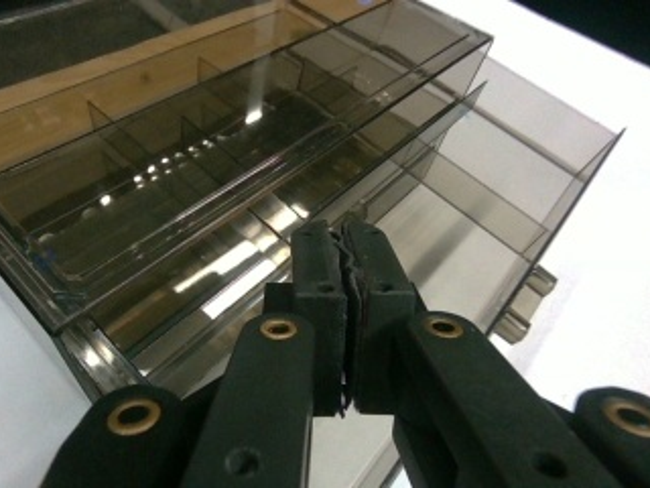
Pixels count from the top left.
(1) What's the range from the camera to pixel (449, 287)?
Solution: The range from the camera to pixel (449, 287) is 25.8 centimetres.
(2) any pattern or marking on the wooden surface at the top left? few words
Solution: faint wood grain
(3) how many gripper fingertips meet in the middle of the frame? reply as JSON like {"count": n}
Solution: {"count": 2}
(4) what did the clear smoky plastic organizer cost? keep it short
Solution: can't tell from a photo
